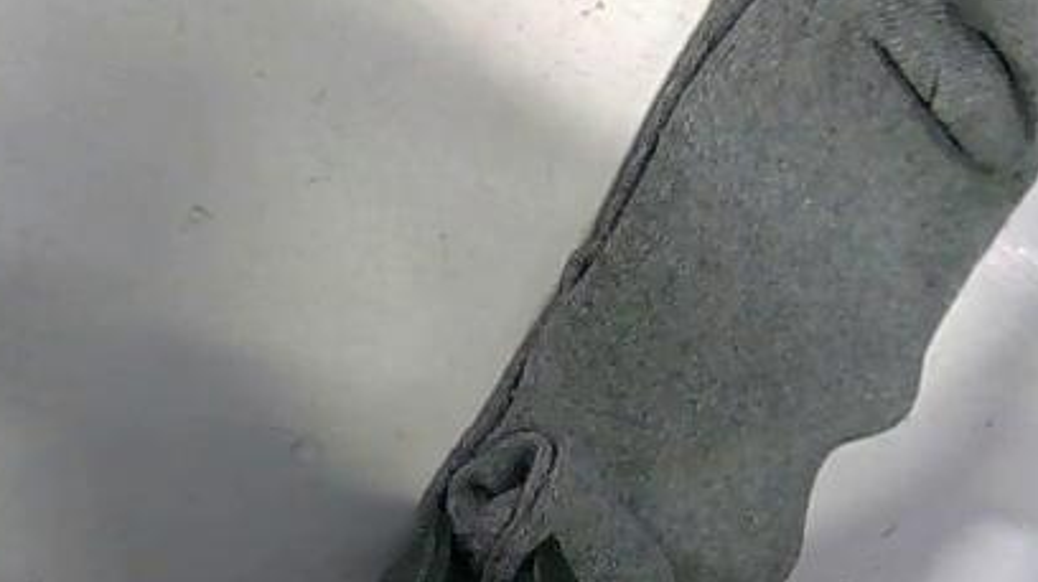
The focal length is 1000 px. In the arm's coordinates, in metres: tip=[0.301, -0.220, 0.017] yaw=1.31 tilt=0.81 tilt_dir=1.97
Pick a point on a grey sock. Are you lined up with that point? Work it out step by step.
Grey sock: pixel (789, 303)
Spot straight below the gripper: (457, 528)
Offset right in the image ≈ 0.068 m
Offset up in the image ≈ 0.026 m
Image right, in the arm's axes = (cos(yaw), sin(yaw)) = (cos(1.31), sin(1.31)) = (0.258, 0.966)
Image up, in the arm's axes = (-sin(yaw), cos(yaw)) = (-0.966, 0.258)
Move = offset right × image right + offset up × image up = 0.068 × (0.258, 0.966) + 0.026 × (-0.966, 0.258) = (-0.008, 0.072) m
New position = tip + move = (0.301, -0.220) + (-0.008, 0.072) = (0.293, -0.148) m
Length of the move = √((-0.008)² + 0.072²) = 0.072 m
Lined up (within 0.02 m)? 0.072 ≥ 0.02, so no
